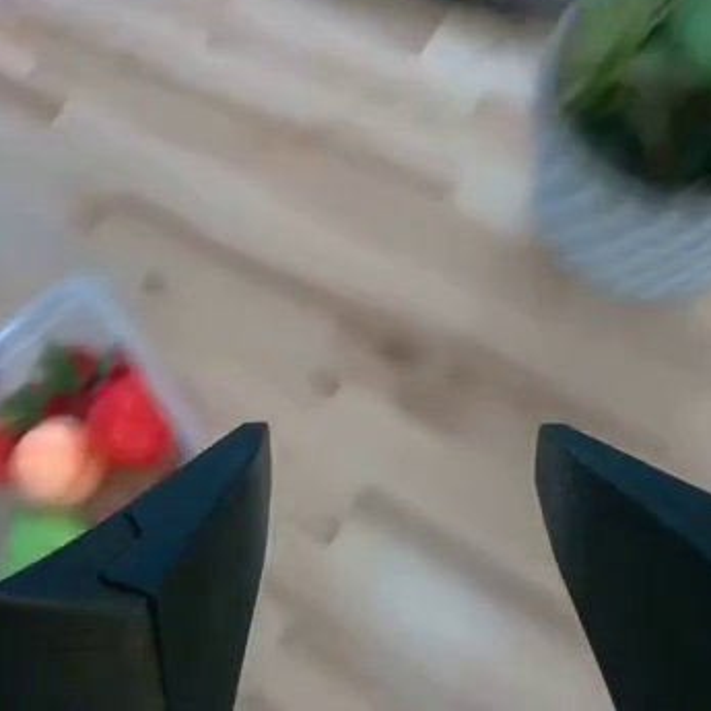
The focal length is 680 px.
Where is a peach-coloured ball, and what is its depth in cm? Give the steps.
Pixel: (56, 466)
Edges: (34, 428), (73, 503)
Apparent size = √((73 - 34)² + (503 - 428)²) = 85 px
Real size ≈ 5.0 cm
Distance from the camera = focal length × real size / apparent size = 680 × 5.0 / 85 = 40.0 cm
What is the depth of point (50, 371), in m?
0.421
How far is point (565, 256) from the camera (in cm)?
38.4
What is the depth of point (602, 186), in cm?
28.7
